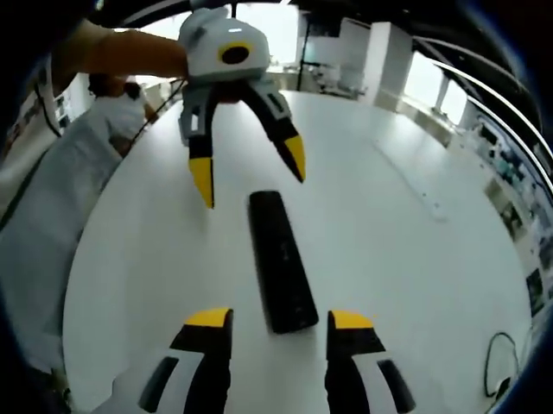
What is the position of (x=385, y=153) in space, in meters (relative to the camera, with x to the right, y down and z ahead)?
(0.249, -0.156, 0.350)

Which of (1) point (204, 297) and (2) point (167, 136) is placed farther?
(2) point (167, 136)

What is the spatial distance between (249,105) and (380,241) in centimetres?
21.8

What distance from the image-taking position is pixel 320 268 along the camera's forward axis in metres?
0.170

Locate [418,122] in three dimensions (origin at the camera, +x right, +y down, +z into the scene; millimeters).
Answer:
(2334, -1638, 2027)

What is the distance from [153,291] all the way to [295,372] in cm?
14.8

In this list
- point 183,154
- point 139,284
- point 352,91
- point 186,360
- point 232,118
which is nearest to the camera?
point 186,360

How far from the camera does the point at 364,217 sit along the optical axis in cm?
21.6

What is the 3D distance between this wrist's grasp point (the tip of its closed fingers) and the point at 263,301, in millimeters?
33

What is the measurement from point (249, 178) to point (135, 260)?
0.183 meters

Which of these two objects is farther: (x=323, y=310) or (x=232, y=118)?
(x=232, y=118)

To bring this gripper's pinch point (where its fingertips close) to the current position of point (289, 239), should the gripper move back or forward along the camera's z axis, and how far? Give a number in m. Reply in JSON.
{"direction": "forward", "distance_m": 0.047}

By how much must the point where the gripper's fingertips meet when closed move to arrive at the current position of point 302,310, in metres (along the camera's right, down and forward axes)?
(0.008, 0.015, 0.004)

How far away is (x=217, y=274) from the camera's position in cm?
15.8

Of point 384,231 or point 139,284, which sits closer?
point 139,284

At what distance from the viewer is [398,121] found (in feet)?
2.119

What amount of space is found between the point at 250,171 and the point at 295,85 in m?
1.989

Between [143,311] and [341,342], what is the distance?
16.8 centimetres

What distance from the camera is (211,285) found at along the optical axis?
15.1 cm

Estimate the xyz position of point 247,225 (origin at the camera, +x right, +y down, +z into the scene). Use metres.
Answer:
(-0.033, 0.005, 0.196)

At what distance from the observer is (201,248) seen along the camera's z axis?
173 millimetres

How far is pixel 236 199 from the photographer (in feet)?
0.718

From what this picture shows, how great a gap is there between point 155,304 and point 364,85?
3741 mm

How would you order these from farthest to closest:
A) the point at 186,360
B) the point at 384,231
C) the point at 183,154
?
the point at 183,154 → the point at 384,231 → the point at 186,360

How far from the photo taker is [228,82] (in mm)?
142

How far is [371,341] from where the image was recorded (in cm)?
6.5

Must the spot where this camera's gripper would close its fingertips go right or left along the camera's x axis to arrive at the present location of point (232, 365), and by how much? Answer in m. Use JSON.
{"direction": "left", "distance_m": 0.048}
